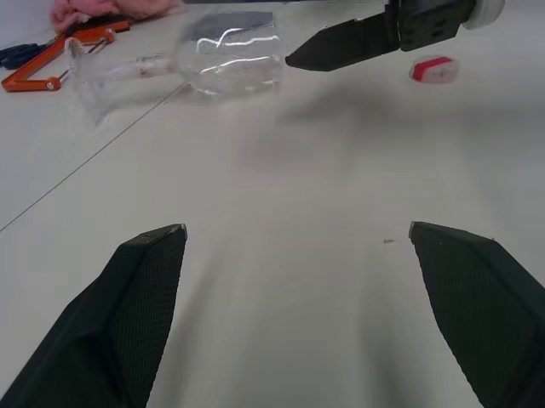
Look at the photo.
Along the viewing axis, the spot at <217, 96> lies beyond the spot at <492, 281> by 9.9 inches.
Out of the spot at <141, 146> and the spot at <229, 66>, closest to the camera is the spot at <141, 146>.
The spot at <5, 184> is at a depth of 9.5 inches.
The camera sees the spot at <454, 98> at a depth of 10.9 inches.
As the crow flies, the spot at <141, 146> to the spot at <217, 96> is 3.7 inches.
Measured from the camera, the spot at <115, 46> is 19.3 inches away.
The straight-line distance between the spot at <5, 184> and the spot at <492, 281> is 11.7 inches.
